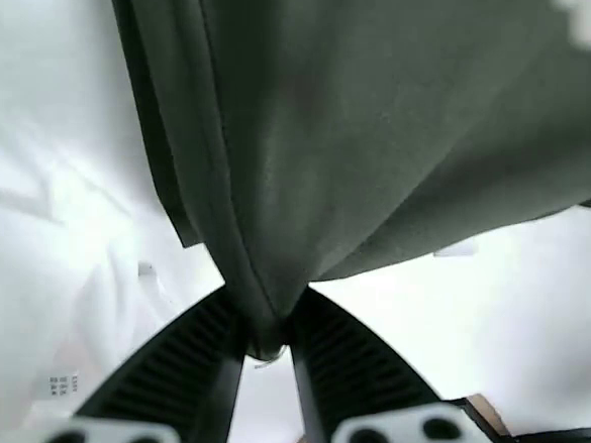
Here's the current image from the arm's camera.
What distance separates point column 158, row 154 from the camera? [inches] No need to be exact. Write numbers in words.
Six inches.
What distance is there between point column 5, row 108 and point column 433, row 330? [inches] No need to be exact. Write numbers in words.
Eight inches.
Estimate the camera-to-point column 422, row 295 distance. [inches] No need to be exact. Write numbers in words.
Eight inches.
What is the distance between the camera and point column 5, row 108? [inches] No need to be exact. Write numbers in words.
Five inches.
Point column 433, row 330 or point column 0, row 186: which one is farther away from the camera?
Point column 433, row 330.
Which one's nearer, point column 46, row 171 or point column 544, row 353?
Point column 46, row 171.
